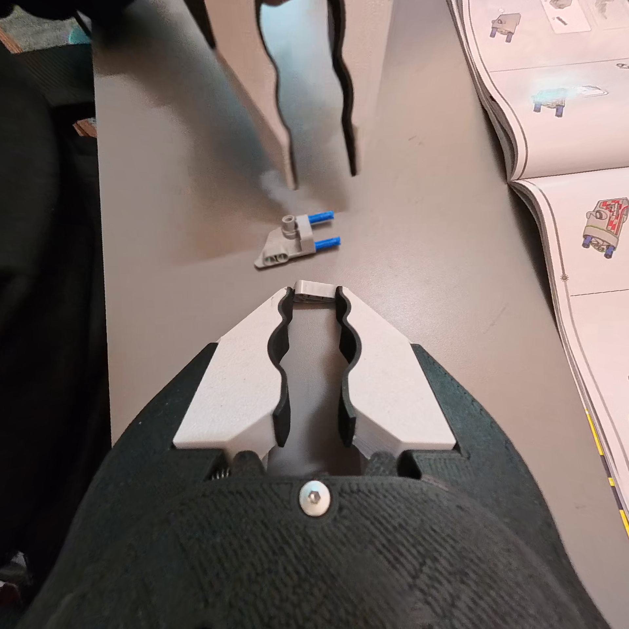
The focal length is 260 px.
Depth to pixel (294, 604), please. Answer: 38 millimetres
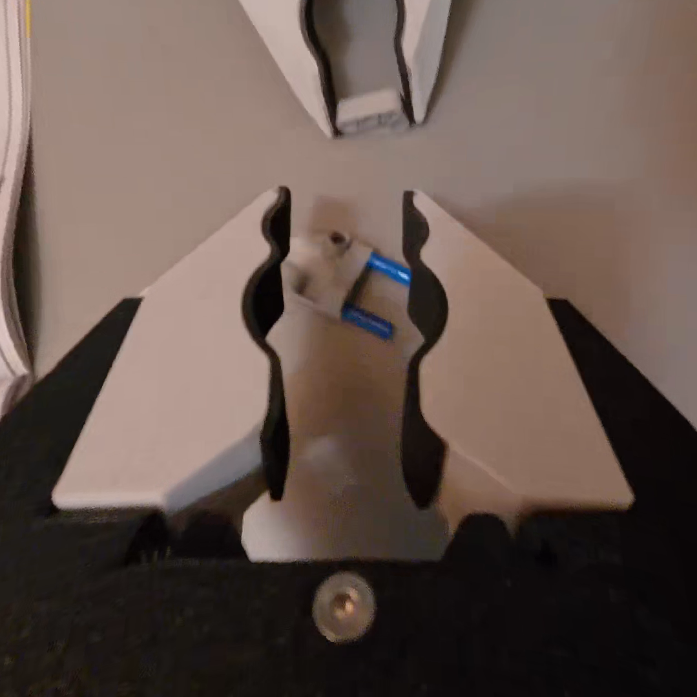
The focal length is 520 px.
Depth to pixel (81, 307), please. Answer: 180 millimetres
